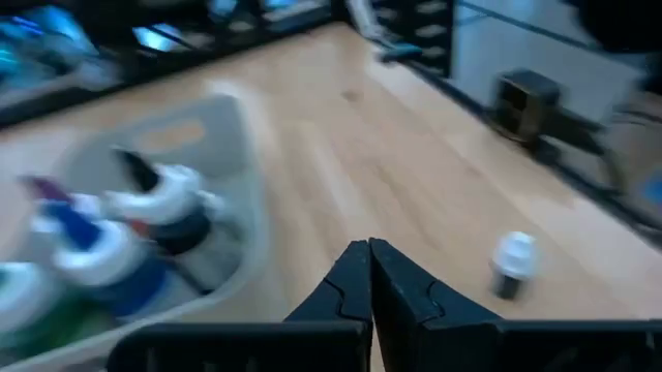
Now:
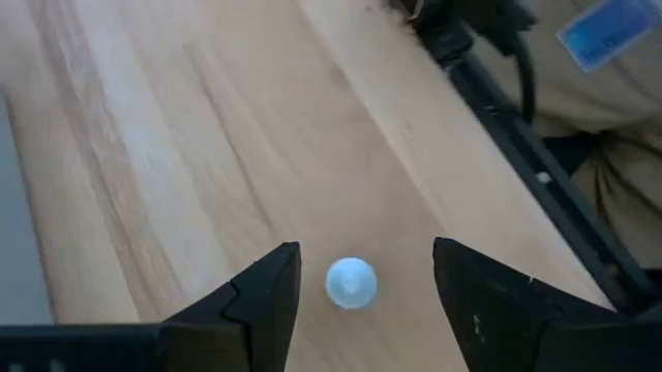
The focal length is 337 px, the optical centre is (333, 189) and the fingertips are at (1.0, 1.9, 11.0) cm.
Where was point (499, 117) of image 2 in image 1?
[598, 194]
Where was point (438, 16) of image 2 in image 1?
[541, 138]
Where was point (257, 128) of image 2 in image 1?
[421, 197]
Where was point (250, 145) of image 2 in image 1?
[417, 206]
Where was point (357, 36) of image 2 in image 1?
[485, 152]
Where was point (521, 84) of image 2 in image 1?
[610, 173]
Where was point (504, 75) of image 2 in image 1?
[596, 172]
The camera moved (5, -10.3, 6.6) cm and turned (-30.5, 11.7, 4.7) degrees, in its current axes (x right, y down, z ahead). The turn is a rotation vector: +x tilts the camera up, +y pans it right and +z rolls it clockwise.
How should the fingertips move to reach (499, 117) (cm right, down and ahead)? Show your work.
Same point in image 1: (598, 194)
Lens distortion: small
With the camera's turn undone = (598, 194) rotated by (30.5, -11.7, -4.7) degrees = (523, -11)
Shift in y = -11 - 117 = -128 px
Pixels from centre = -11 - 189 = -200 px
Depth = (focal length · move down - pixels from centre · move ahead) / shift = (337 · (-10.3) - (-200) · 6.6) / (-128) = (-3471.1 - (-1320)) / (-128) = -2151.1 / (-128) = 16.8 cm
Right of the camera = (x - centre x) · depth / focal length = (499 - 333) · 16.8 / 337 = 8.3 cm
Down from the camera = (y - centre y) · depth / focal length = (117 - 189) · 16.8 / 337 = -3.6 cm
From the fingertips = (right, down, depth) - fingertips = (8.3, -3.6, 16.8) - (1.0, 1.9, 11.0) = (7.3, -5.5, 5.8) cm
Is that point where the fingertips would close? no
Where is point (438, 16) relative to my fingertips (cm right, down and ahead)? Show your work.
Same point in image 1: (541, 138)
Lens distortion: small
With the camera's turn undone = (541, 138) rotated by (30.5, -11.7, -4.7) degrees = (482, -84)
Shift in y = -84 - 16 = -100 px
Pixels from centre = -84 - 189 = -273 px
Depth = (focal length · move down - pixels from centre · move ahead) / shift = (337 · (-10.3) - (-273) · 6.6) / (-100) = (-3471.1 - (-1801.8)) / (-100) = -1669.3 / (-100) = 16.7 cm
Right of the camera = (x - centre x) · depth / focal length = (438 - 333) · 16.7 / 337 = 5.2 cm
Down from the camera = (y - centre y) · depth / focal length = (16 - 189) · 16.7 / 337 = -8.6 cm
From the fingertips = (right, down, depth) - fingertips = (5.2, -8.6, 16.7) - (1.0, 1.9, 11.0) = (4.2, -10.5, 5.7) cm
Is that point where the fingertips would close? no
